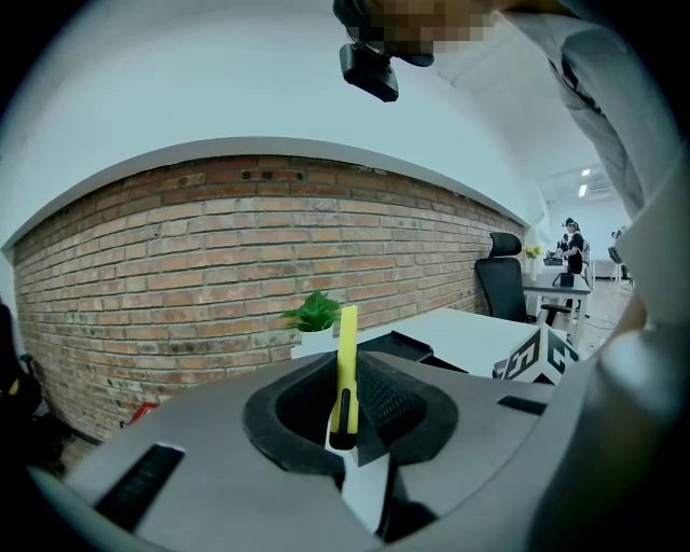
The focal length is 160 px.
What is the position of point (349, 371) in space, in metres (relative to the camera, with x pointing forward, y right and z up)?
(0.101, 0.001, -0.068)

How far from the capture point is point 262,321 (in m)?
0.513

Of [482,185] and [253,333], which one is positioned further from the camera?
[482,185]

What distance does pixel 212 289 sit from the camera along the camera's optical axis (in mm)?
450

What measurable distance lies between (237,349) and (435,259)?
1.001m

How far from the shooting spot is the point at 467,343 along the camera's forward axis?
0.435 meters

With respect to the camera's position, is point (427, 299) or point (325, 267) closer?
point (325, 267)

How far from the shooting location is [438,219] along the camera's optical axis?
33.56 inches

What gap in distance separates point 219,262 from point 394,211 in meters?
0.743

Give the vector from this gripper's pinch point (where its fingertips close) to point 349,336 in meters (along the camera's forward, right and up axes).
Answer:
(0.011, -0.007, 0.003)

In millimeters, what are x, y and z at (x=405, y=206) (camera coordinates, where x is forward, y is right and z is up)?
(753, 286, 332)

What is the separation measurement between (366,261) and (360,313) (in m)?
0.215

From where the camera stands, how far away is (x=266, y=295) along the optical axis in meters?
0.519

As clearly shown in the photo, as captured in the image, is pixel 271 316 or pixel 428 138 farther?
pixel 428 138

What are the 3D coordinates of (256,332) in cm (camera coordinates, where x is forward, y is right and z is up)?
(50.4, -32.4, -21.1)

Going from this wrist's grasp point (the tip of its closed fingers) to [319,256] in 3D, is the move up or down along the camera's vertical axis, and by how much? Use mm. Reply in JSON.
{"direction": "up", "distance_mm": 115}

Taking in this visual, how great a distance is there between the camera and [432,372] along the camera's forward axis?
2.60 inches

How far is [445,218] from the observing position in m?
0.883

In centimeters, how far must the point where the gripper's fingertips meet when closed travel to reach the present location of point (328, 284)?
49.9

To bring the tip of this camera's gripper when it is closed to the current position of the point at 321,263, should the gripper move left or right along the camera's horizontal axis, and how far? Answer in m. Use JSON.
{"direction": "left", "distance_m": 0.107}

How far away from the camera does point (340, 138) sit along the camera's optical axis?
463mm

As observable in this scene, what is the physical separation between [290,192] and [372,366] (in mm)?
622

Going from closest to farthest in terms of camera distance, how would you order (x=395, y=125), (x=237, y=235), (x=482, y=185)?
(x=237, y=235) < (x=395, y=125) < (x=482, y=185)

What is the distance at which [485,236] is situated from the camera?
112.6 centimetres

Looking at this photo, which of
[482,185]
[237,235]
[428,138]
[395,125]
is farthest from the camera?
[482,185]

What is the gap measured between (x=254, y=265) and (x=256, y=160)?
15.83 inches

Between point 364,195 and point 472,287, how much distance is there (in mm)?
1003
